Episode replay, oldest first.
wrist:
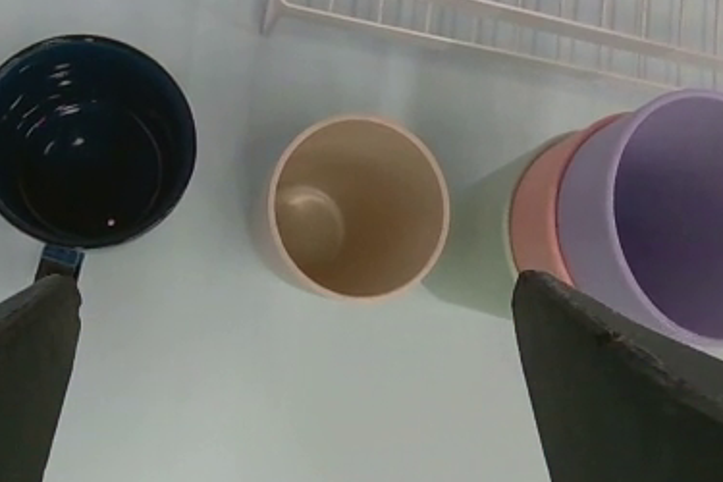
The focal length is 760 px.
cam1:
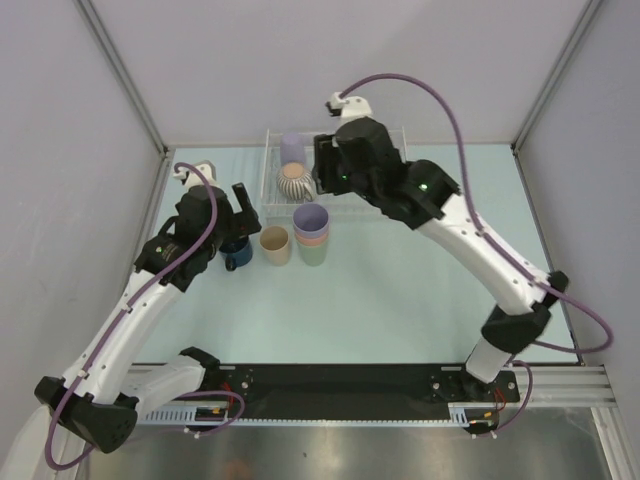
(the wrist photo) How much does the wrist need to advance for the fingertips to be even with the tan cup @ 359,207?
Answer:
about 0.166 meters
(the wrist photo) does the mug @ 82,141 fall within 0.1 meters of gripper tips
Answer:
no
